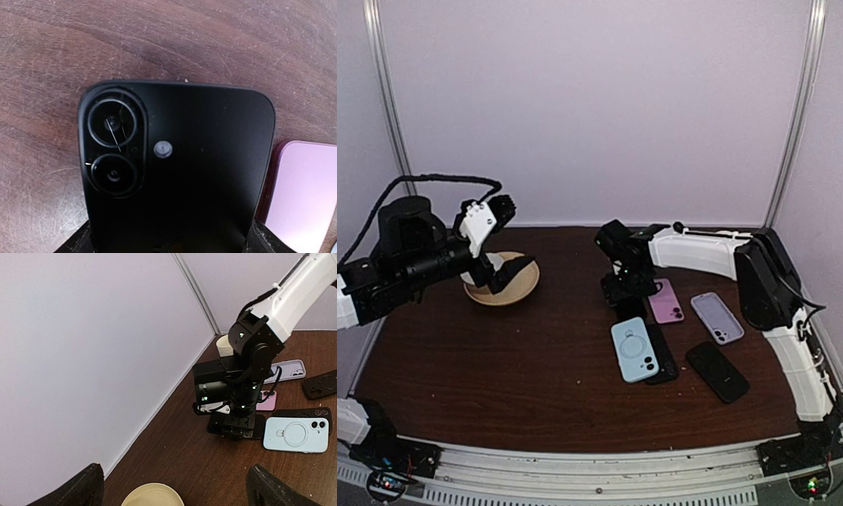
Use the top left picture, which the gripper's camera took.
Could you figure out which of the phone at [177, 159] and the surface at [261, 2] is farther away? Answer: surface at [261, 2]
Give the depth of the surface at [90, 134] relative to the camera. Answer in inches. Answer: 2.4
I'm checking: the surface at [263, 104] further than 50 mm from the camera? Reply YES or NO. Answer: YES
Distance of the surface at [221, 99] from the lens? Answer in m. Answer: 0.063
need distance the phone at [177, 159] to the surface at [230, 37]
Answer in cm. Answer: 7.6
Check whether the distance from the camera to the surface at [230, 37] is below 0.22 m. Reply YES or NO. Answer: YES
